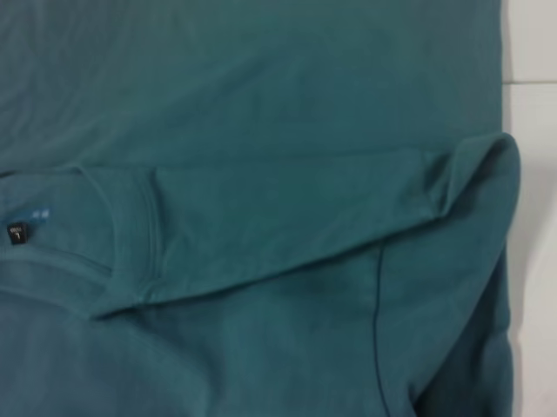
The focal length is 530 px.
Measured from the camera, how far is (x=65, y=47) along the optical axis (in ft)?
1.478

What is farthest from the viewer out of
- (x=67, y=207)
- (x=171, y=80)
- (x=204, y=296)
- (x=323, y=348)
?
(x=171, y=80)

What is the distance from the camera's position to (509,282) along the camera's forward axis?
249 mm

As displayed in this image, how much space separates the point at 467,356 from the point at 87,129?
0.295 meters

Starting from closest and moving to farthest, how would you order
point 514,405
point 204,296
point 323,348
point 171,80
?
point 514,405
point 323,348
point 204,296
point 171,80

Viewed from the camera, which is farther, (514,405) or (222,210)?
(222,210)

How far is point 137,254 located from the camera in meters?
0.310

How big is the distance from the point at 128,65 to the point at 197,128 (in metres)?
0.102

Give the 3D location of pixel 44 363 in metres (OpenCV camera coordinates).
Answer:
(-0.134, 0.086, 0.298)

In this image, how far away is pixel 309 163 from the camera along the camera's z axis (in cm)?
31.4

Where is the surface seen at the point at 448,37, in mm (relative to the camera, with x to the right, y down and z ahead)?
(105, -111, 340)

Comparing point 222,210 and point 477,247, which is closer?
point 477,247

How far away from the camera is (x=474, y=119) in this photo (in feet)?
0.987

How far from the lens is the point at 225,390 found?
0.845 feet

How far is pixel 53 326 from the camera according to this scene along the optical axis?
0.306m

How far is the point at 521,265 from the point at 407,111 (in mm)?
115

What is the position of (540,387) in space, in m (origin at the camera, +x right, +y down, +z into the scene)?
(0.108, 0.074, 0.223)

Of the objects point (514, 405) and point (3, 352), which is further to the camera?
point (3, 352)

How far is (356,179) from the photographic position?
299 millimetres

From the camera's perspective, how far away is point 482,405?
0.746 feet

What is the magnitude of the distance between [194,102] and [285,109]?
0.228 ft

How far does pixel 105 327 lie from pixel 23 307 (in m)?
0.063

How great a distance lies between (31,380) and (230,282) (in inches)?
4.88
